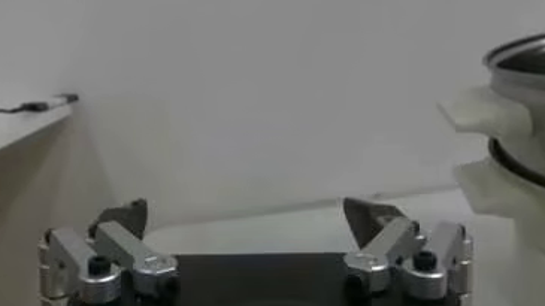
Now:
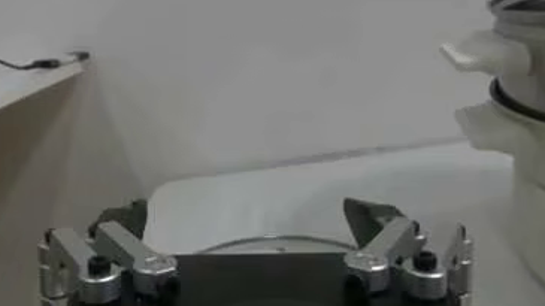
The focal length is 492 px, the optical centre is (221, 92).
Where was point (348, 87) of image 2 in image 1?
[342, 132]
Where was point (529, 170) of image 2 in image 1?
[531, 235]
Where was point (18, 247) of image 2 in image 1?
[1, 294]
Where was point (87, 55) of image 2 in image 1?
[76, 98]
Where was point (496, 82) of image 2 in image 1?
[495, 142]
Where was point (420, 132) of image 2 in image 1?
[416, 179]
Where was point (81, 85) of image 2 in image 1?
[68, 130]
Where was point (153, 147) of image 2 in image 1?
[142, 191]
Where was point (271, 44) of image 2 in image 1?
[263, 88]
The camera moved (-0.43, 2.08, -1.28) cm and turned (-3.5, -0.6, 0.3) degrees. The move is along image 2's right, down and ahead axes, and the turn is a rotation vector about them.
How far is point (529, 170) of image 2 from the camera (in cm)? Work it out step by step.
Same point in image 1: (531, 235)
Lens distortion: small
With the camera's turn undone = (531, 235) rotated by (3.5, 0.6, -0.3) degrees = (534, 202)
Disparity in y = 202 - 170 = 32 px
Pixels from centre = 202 - 92 = 110 px
Depth = (focal length * move down - pixels from centre * move ahead) / disparity = (492 * 2.08 - 110 * (-1.28)) / 32 = (1023.36 - (-140.8)) / 32 = 1164.16 / 32 = 36.4 cm
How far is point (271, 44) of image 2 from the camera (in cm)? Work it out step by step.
Same point in image 1: (263, 88)
Lens distortion: small
With the camera's turn undone = (263, 88) rotated by (3.5, 0.6, -0.3) degrees = (268, 58)
Disparity in y = 58 - 44 = 14 px
Pixels from centre = 58 - 92 = -34 px
Depth = (focal length * move down - pixels from centre * move ahead) / disparity = (492 * 2.08 - (-34) * (-1.28)) / 14 = (1023.36 - 43.52) / 14 = 979.84 / 14 = 70.0 cm
